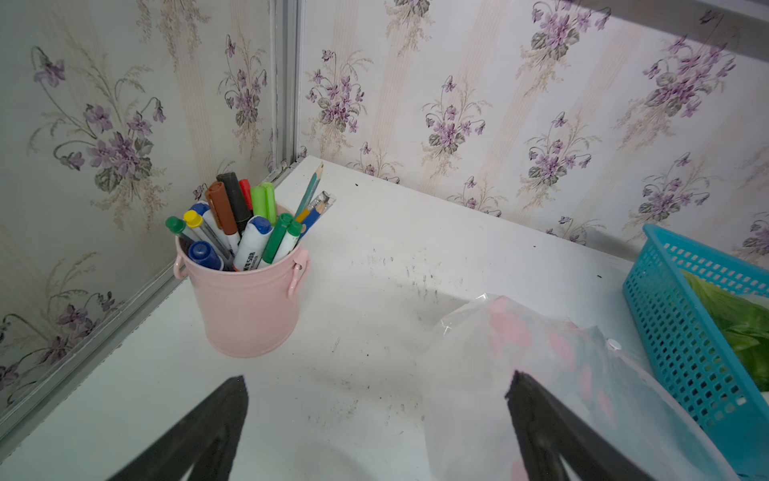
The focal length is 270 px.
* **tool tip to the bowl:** not in view
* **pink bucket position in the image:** (250, 299)
